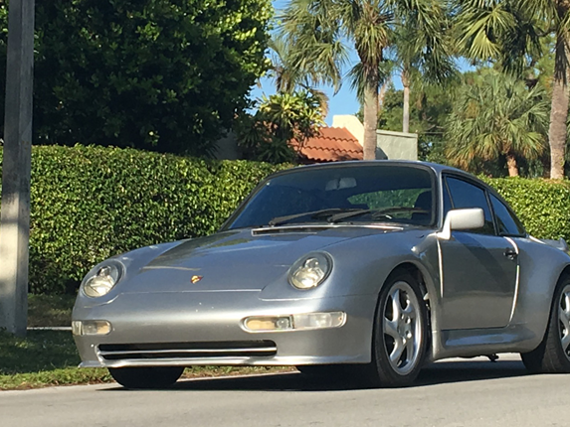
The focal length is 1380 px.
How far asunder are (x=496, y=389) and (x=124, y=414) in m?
2.77

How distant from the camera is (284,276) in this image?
28.1ft

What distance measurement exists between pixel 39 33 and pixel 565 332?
1688 cm

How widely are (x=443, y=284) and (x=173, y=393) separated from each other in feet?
6.58

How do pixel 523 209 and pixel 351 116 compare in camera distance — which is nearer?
pixel 523 209

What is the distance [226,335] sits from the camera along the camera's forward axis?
8379 millimetres

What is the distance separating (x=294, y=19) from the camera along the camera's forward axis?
98.2 ft

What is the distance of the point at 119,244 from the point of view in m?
20.5

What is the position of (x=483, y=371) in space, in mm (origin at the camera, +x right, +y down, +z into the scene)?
(1637, 1305, 11312)

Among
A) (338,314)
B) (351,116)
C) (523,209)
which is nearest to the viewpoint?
(338,314)

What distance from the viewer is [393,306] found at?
8.95m

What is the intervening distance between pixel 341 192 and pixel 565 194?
17.7 metres

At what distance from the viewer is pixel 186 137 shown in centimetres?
2765

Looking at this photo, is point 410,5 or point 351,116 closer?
point 410,5

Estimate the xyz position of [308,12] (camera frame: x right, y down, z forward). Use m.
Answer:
(0.51, -4.31, 29.76)

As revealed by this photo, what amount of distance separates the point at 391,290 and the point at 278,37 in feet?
70.3

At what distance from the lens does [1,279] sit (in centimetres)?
1395

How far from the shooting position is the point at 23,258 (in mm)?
13923

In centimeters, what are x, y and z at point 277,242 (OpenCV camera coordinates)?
(-5, 19, 903)

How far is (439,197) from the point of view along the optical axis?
992cm

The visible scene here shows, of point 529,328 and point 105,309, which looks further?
point 529,328

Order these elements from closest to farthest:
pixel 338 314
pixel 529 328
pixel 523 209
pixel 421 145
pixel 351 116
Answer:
pixel 338 314 → pixel 529 328 → pixel 523 209 → pixel 351 116 → pixel 421 145

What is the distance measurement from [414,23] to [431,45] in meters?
0.60
